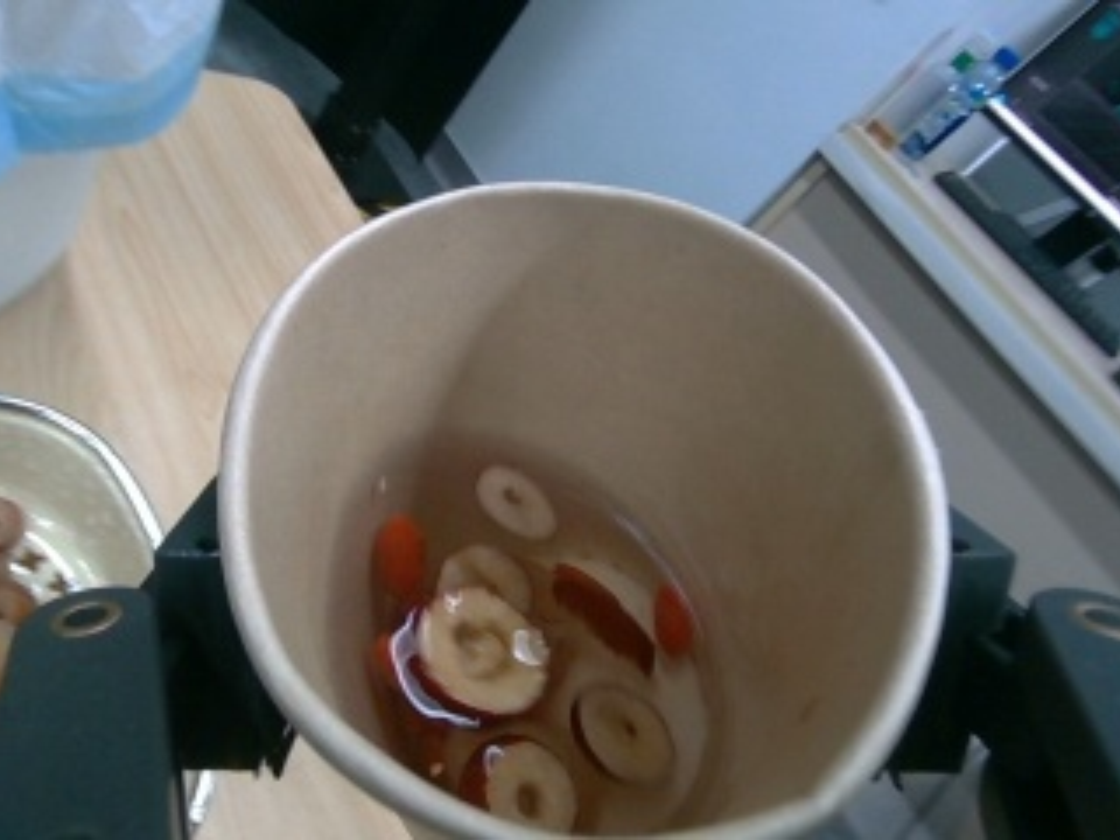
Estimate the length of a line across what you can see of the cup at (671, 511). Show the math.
Real size ~ 6.6 cm
Edge pixels: (222, 511), (946, 511)
Size in the image = 946 - 222 = 724 px
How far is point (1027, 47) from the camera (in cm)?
136.5
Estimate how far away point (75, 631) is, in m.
0.065
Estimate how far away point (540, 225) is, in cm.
9.7
